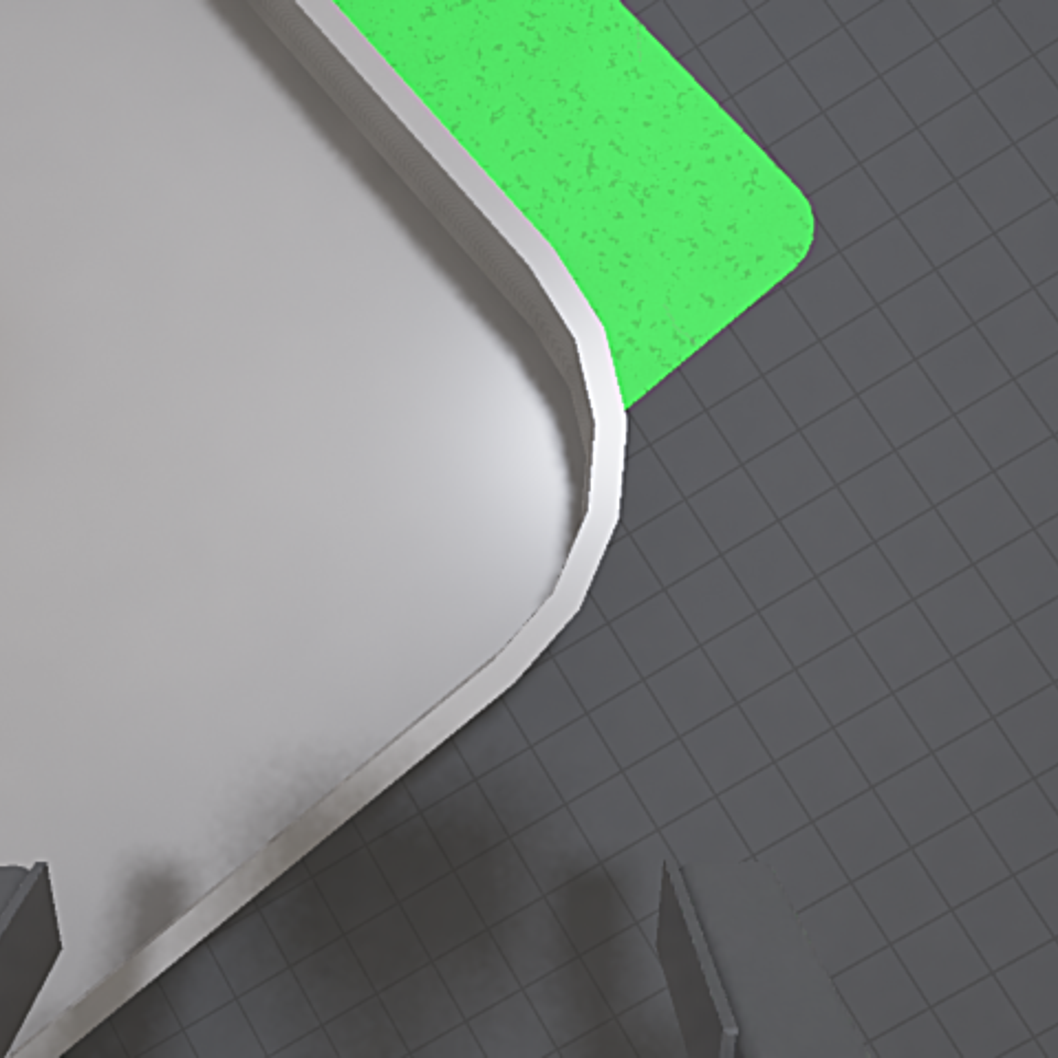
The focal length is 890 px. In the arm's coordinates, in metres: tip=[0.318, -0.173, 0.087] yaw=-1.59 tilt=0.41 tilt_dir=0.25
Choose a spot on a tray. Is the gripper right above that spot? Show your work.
Tray: at (89, 519)
Going straight down, the gripper lands at: (445, 758)
Offset right in the image: about -0.078 m
Offset up in the image: about 0.052 m
Image right, in the arm's axes = (cos(yaw), sin(yaw)) = (cos(-1.59), sin(-1.59)) = (-0.019, -1.000)
Image up, in the arm's axes = (-sin(yaw), cos(yaw)) = (1.000, -0.019)
Move = offset right * image right + offset up * image up = -0.078 * (-0.019, -1.000) + 0.052 * (1.000, -0.019) = (0.053, 0.077) m
New position = tip + move = (0.318, -0.173) + (0.053, 0.077) = (0.371, -0.096) m
Length of the move = sqrt(0.053^2 + 0.077^2) = 0.093 m
Lined up (within 0.02 m)? 0.093 >= 0.02, so no
